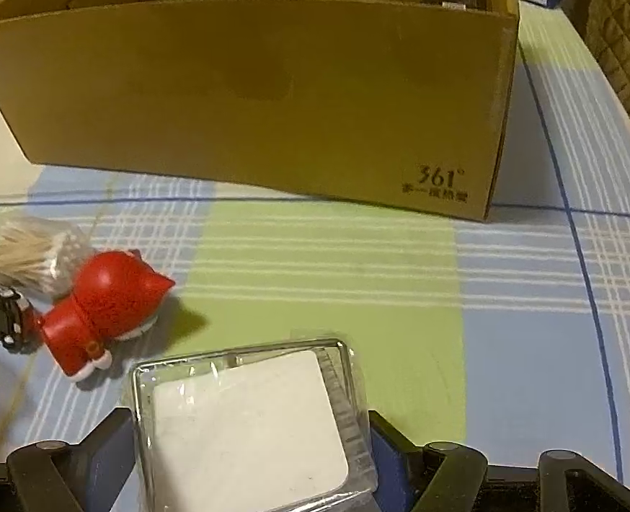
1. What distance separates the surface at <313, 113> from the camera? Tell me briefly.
Around 10.7 inches.
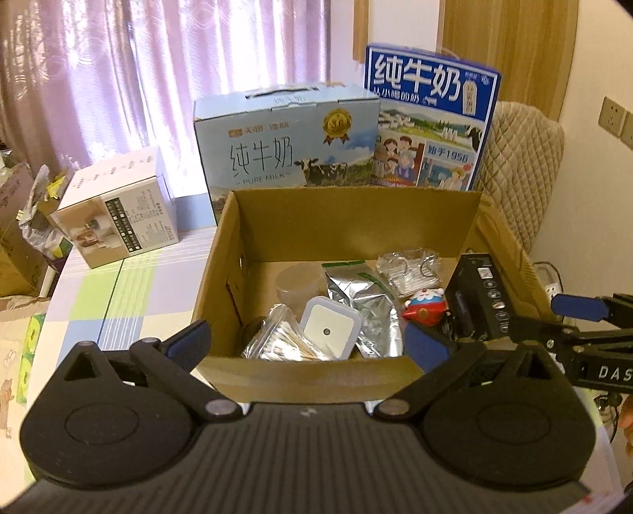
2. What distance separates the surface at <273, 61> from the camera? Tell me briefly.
Around 41.9 inches.
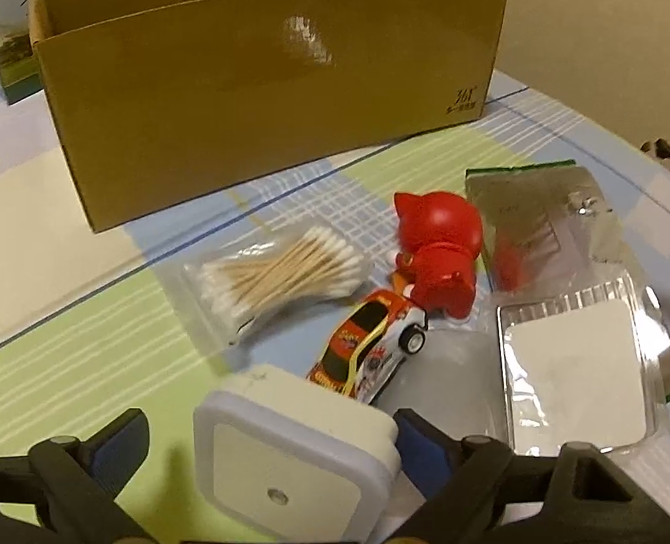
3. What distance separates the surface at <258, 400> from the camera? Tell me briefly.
Around 4.8 inches.
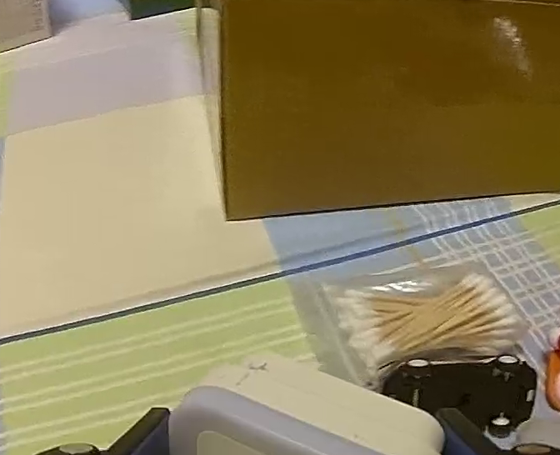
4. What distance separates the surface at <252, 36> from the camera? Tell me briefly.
Around 10.0 inches.
